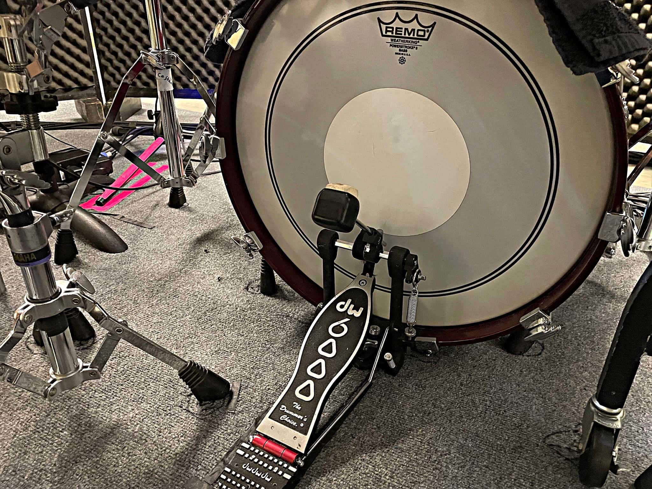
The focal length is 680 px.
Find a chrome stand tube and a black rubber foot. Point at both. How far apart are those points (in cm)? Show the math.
Chrome stand tube: pixel (60, 352), depth ≈ 76.9 cm
Black rubber foot: pixel (204, 383), depth ≈ 85.7 cm
Gap in the image plane ≈ 15.5 cm
Depth gap = 85.7 − 76.9 = 8.8 cm
Straight-line distance = √(gap in the image plane² + depth gap²) = √(15.5² + 8.8²) = 17.8 cm
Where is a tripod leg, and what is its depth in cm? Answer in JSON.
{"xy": [89, 166], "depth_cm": 106.5}
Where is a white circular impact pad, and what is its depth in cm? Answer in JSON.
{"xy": [398, 159], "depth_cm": 81.4}
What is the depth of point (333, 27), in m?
0.78
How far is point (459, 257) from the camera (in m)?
0.83
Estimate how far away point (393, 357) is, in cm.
90.4
